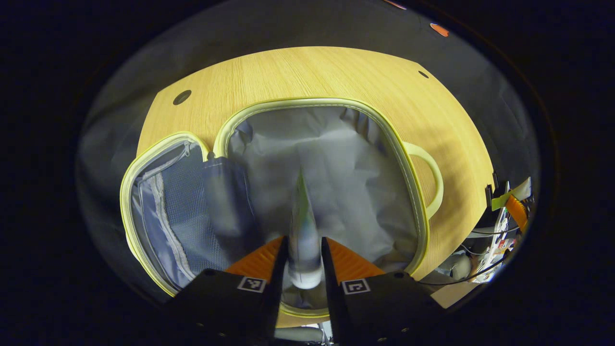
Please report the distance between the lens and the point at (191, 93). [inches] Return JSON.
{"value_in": 9.4}
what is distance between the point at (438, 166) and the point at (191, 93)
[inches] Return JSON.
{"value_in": 21.9}
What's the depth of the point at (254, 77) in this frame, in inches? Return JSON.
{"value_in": 9.3}
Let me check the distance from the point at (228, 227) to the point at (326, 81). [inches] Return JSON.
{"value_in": 11.7}
